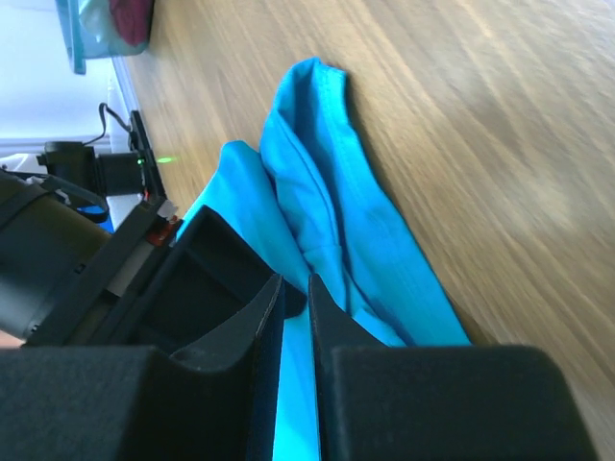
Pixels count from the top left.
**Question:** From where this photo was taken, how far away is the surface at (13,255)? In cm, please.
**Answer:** 14.1

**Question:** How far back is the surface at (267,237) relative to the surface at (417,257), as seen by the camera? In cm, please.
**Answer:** 5.4

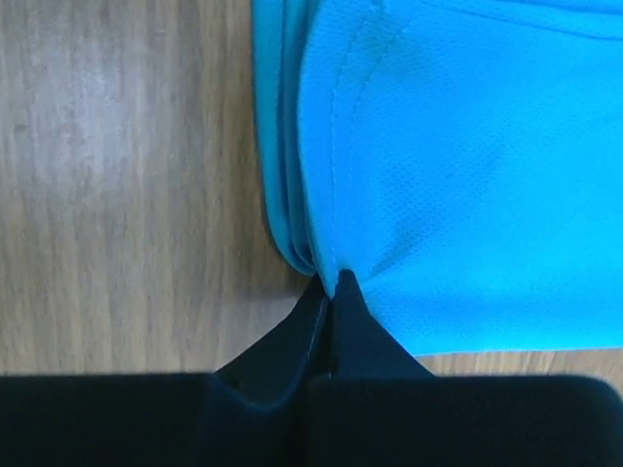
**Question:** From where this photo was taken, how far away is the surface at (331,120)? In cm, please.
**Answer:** 12.9

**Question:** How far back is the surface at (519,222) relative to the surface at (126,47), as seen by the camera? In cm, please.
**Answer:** 3.1

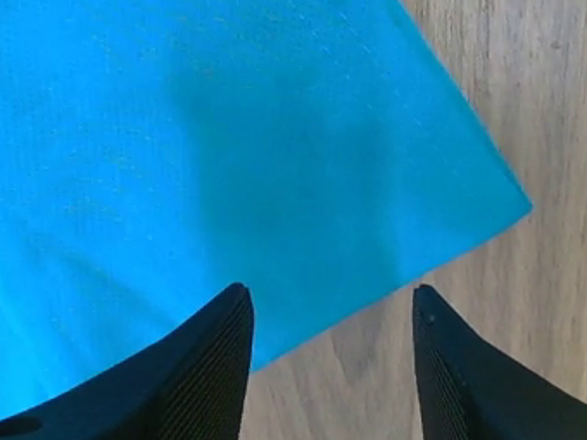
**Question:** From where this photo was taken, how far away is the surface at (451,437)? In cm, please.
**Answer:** 8.0

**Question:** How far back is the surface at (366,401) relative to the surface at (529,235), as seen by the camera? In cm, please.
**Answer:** 3.0

